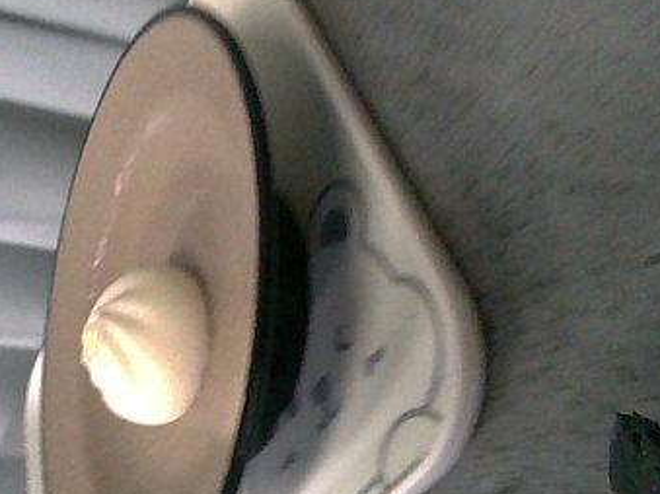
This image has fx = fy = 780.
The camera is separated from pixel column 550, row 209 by 18.7 centimeters.
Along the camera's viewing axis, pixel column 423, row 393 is 20.5 centimeters out.
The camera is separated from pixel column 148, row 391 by 25.8 centimeters.
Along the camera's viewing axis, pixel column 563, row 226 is 18.3 centimeters out.
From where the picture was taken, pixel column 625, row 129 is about 17.3 centimeters away.
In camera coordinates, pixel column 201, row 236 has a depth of 28.6 centimeters.
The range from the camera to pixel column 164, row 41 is 28.1 centimeters.
